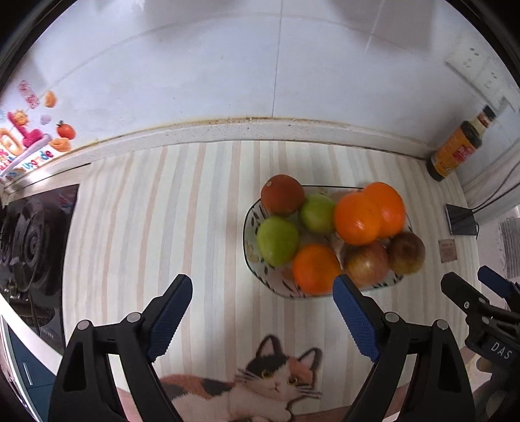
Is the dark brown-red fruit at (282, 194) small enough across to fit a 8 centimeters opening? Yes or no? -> yes
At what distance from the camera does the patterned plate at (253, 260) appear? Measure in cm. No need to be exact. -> 25 centimeters
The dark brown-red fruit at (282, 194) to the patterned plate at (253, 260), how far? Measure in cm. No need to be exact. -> 9 centimeters
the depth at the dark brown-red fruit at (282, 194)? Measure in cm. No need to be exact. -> 24 centimeters
